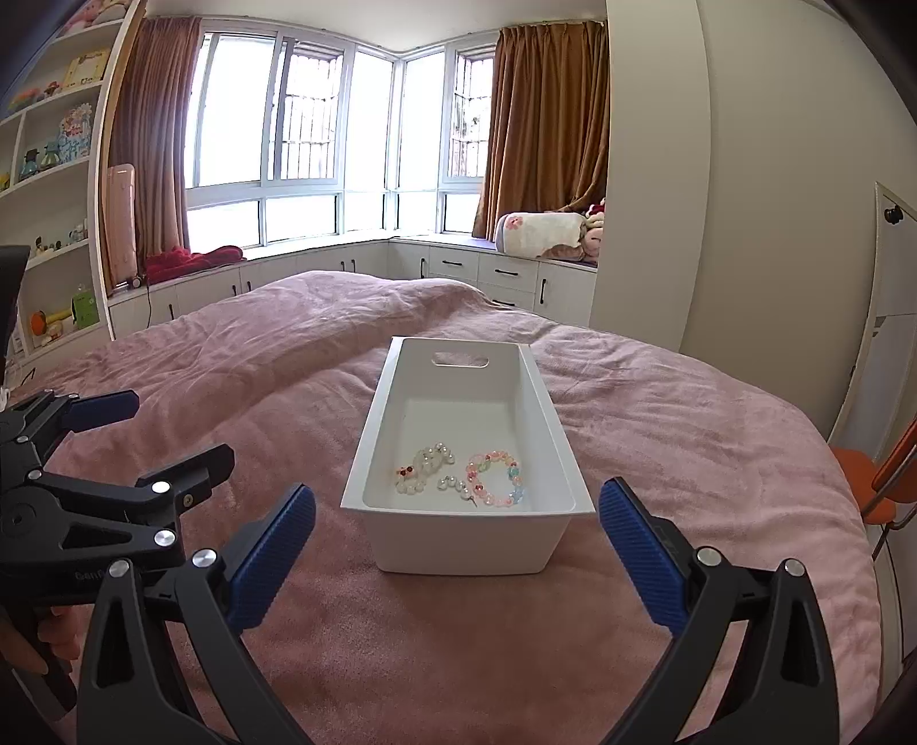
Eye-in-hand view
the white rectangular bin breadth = 0.182 metres
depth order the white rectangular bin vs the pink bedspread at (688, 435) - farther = the pink bedspread
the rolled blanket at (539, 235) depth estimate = 1.584 metres
